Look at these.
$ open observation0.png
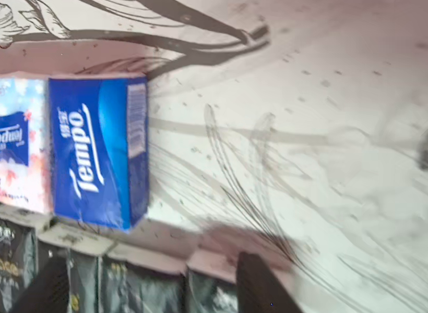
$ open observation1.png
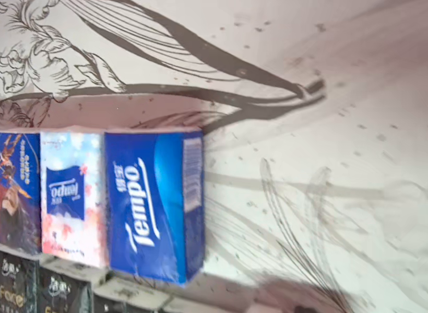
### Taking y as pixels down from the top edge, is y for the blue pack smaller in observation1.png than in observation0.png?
no

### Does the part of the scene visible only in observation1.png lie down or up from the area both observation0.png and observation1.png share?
up

